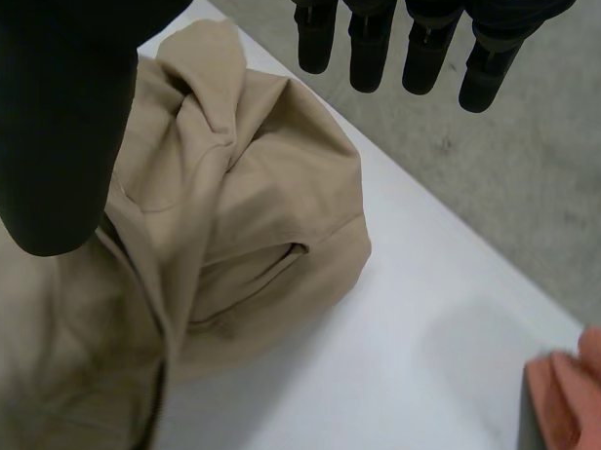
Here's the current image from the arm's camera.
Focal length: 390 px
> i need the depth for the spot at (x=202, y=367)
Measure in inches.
7.6 in
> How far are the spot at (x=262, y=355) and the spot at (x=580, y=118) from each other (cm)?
55.0 cm
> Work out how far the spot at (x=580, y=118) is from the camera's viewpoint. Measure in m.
0.523 m
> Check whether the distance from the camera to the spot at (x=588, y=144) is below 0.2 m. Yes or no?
No
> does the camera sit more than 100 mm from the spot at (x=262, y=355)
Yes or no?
Yes
